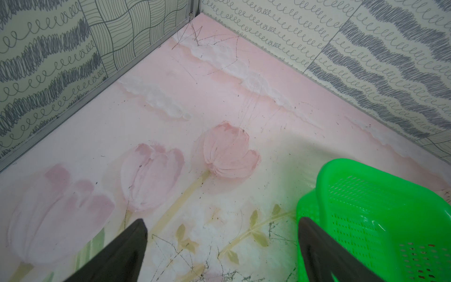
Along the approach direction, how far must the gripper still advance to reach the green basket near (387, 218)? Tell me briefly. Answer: 13.8 cm ahead.
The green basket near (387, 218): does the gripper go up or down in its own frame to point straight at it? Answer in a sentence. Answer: The gripper should go down.
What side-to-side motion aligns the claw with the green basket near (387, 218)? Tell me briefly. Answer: Maybe 31.1 cm right.
